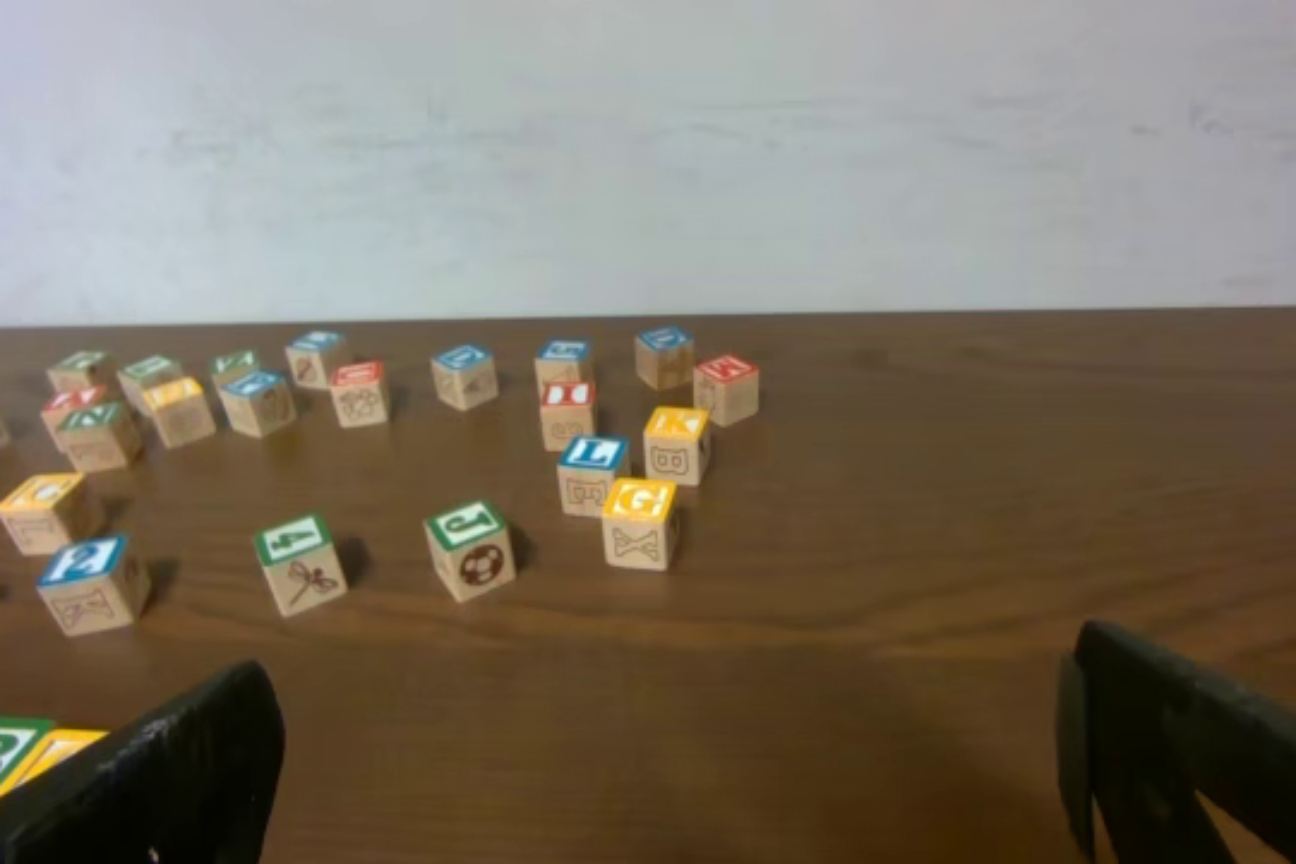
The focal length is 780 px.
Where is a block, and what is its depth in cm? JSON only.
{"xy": [469, 531], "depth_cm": 34.9}
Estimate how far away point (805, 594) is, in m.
0.35
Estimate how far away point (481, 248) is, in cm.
60.2
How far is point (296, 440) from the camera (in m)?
0.48
